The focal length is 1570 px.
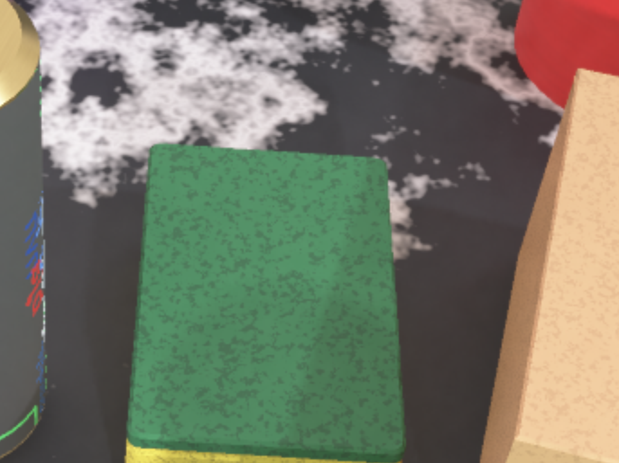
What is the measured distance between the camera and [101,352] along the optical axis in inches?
18.06

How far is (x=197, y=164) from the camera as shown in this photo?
0.46m

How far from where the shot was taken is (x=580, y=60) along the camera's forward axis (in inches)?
21.34

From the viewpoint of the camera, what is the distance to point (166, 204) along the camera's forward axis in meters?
0.45

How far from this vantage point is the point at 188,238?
1.442 ft

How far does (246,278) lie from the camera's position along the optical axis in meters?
0.43
